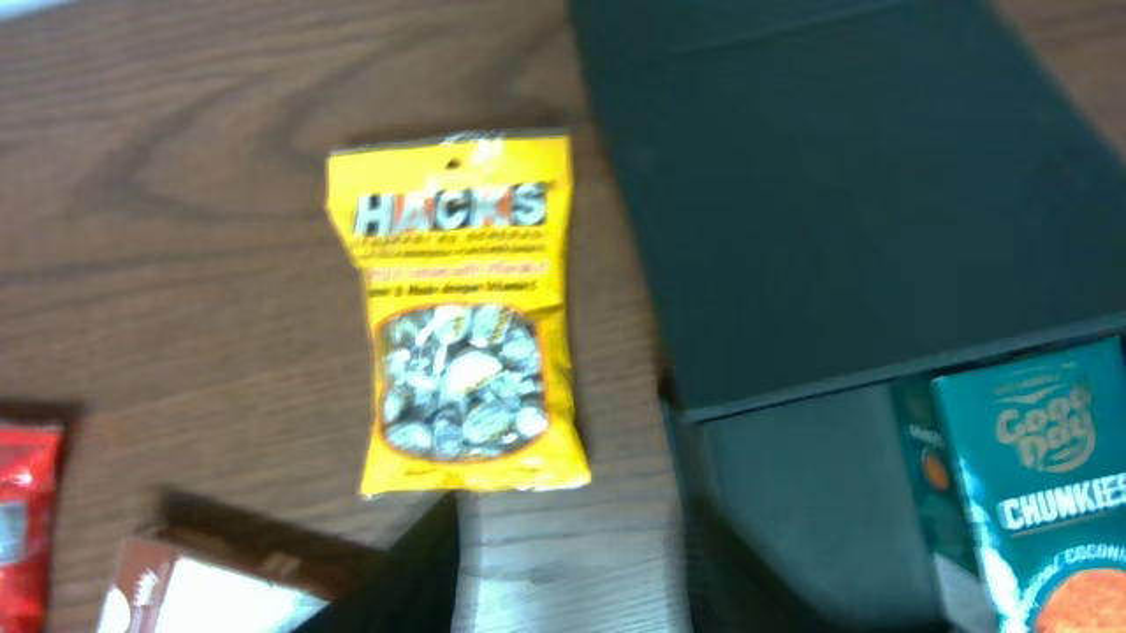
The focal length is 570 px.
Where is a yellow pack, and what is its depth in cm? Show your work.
Location: (447, 204)
Endpoints: (446, 139), (468, 488)
Span in pixels = sqrt((468 - 446)^2 + (488 - 139)^2) = 350 px
Physical span: about 16.2 cm
Distance from the camera = focal length * physical span / span in pixels = 570 * 16.2 / 350 = 26.4 cm
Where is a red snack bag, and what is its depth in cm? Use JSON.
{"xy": [29, 442], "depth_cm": 27.1}
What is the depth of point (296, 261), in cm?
29.0
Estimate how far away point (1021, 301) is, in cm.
20.7
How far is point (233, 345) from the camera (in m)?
0.29
